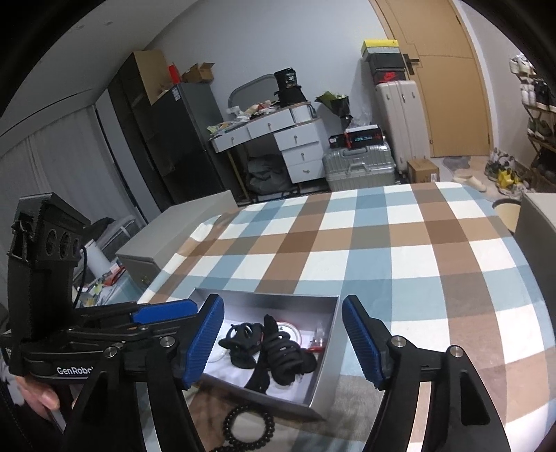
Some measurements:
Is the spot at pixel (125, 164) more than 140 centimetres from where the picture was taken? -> yes
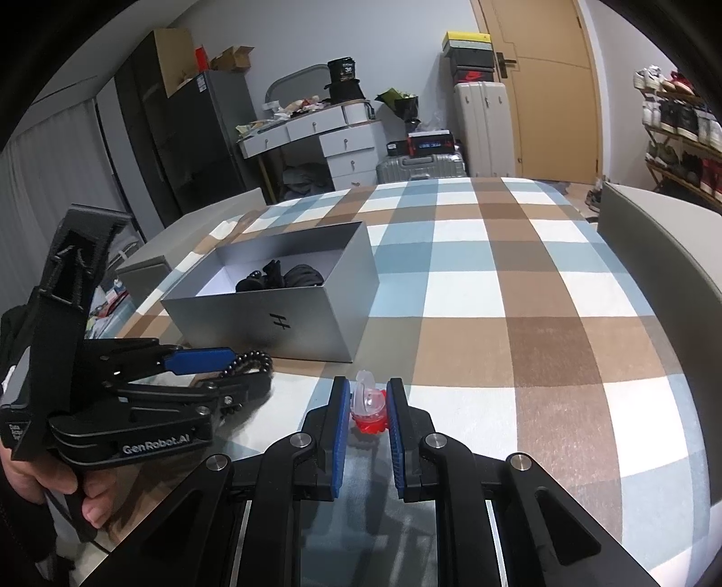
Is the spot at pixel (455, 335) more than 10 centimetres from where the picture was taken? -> yes
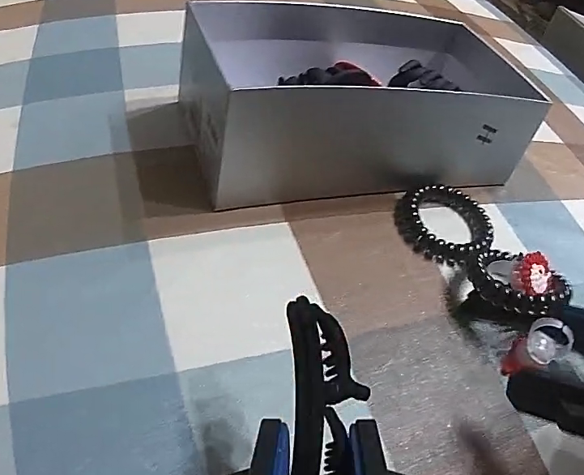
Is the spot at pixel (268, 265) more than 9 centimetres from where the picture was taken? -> yes
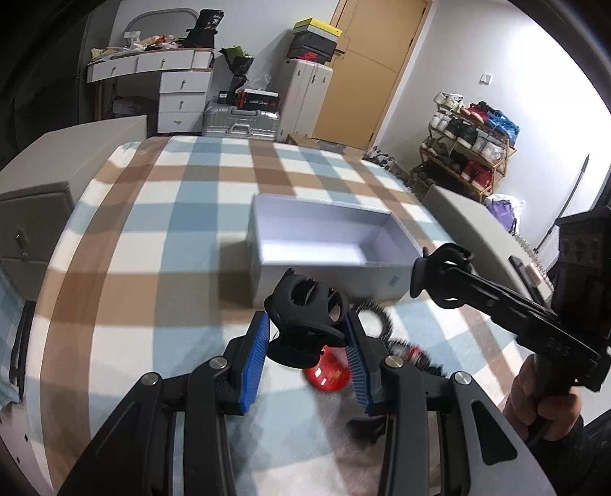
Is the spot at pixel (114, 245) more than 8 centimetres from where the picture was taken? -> yes
